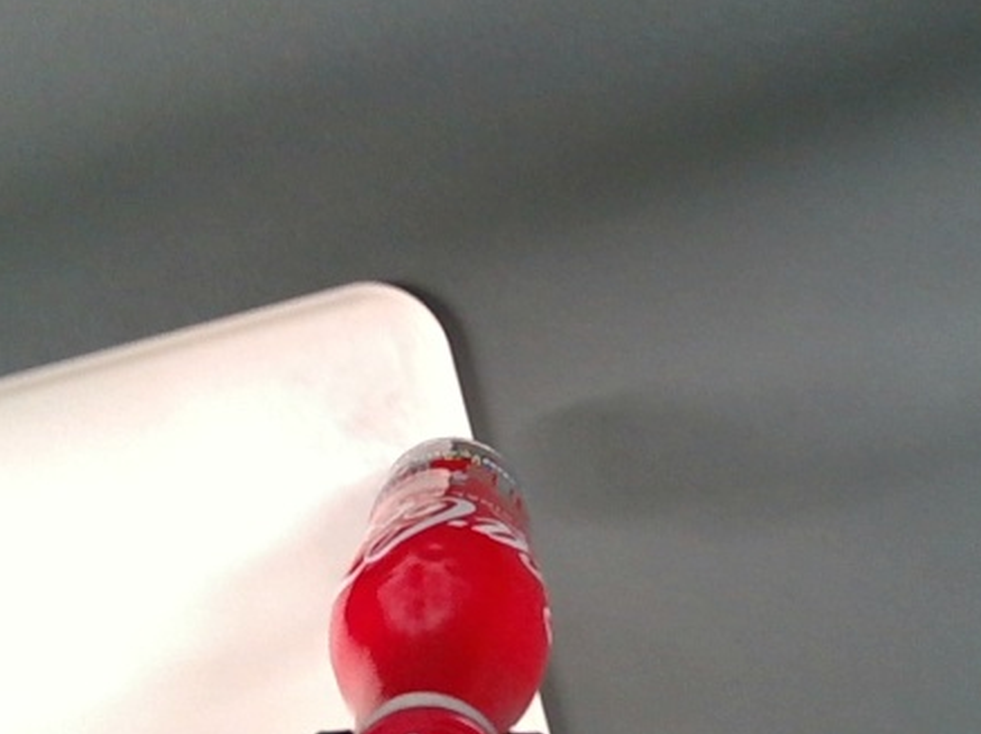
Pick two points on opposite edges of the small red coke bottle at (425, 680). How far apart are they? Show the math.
Real size ≈ 4.2 cm
Opposite edges: (337, 680), (542, 680)
Size in the image = 542 − 337 = 205 px
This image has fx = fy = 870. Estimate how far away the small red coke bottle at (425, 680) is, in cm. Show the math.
Depth = focal length × real size / size in the image = 870 × 4.2 / 205 = 17.8 cm
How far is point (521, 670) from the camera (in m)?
0.17
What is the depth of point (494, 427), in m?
0.38
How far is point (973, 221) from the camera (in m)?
0.35
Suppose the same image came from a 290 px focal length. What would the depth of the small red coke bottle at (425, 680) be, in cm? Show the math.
Depth = focal length × real size / size in the image = 290 × 4.2 / 205 = 5.9 cm
